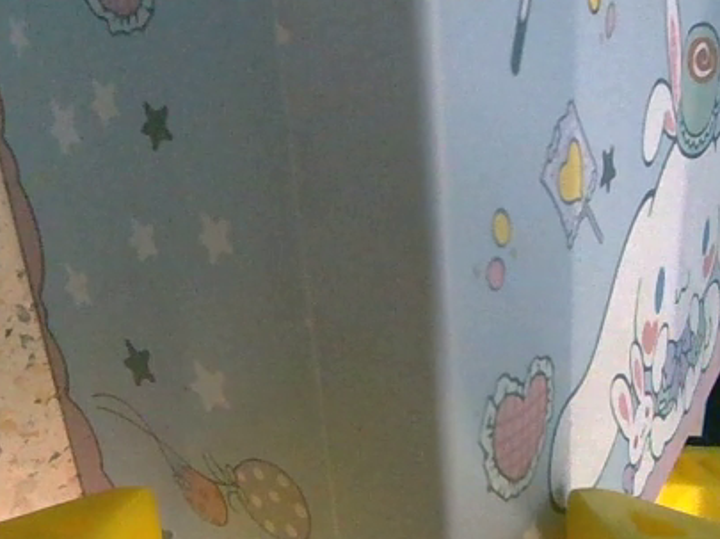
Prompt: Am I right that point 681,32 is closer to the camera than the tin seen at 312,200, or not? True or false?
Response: false

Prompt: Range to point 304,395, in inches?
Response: 2.7 inches

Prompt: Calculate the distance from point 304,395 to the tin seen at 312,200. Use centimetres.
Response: 2.1 centimetres

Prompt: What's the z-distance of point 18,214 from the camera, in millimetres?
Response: 99 millimetres

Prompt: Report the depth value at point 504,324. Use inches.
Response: 2.6 inches

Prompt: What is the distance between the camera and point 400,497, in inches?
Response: 2.6 inches

